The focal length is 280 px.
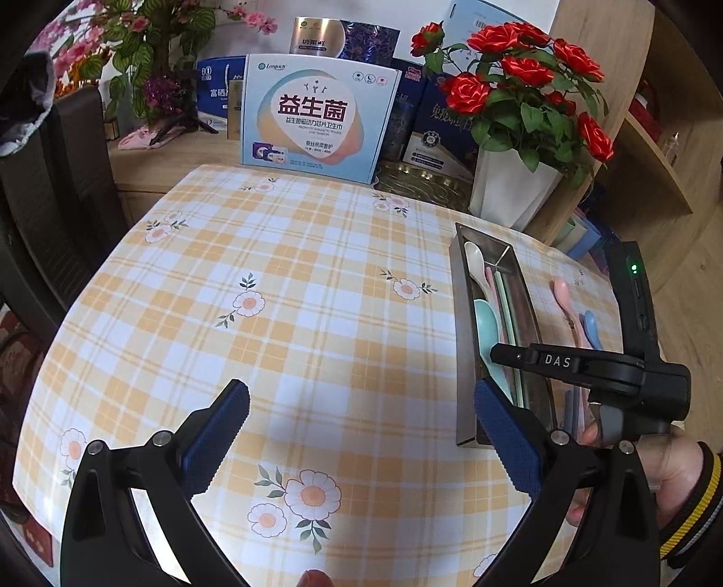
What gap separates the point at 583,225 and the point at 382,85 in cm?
53.6

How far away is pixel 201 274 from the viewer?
257 mm

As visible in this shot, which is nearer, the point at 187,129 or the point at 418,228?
the point at 418,228

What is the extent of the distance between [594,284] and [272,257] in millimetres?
648

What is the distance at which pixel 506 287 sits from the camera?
13.30 inches

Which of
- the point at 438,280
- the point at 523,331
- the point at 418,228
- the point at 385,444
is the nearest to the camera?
the point at 385,444

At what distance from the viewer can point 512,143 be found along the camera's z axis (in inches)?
13.04

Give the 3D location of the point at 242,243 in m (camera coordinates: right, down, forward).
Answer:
(-0.136, -0.066, 0.298)

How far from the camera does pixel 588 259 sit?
0.599m

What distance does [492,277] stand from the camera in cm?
35.9

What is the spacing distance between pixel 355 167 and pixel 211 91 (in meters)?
0.484

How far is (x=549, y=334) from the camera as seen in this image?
12.46 inches

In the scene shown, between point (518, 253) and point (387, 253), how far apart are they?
0.255 meters

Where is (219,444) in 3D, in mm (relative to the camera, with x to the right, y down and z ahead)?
(-48, 49, 77)

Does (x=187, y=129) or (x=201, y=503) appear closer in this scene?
(x=201, y=503)

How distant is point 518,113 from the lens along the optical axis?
27.7 centimetres

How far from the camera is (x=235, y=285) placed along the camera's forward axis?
0.259 meters
